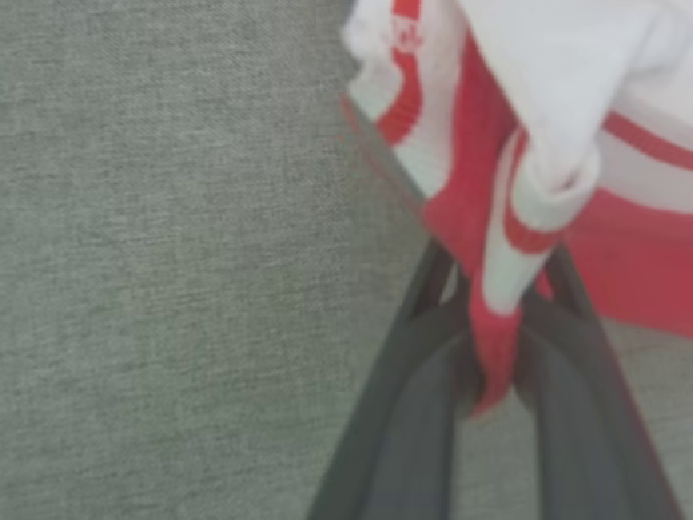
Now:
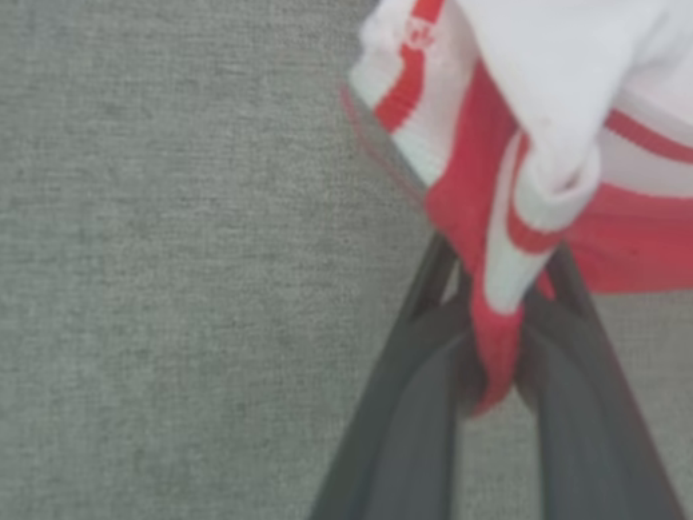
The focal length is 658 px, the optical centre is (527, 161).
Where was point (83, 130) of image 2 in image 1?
out of view
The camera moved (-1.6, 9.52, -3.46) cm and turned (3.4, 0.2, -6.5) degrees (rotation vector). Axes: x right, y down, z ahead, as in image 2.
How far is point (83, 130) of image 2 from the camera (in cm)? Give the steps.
Same point in image 1: out of view, so can't triangulate
Estimated depth ~ 15.7 cm
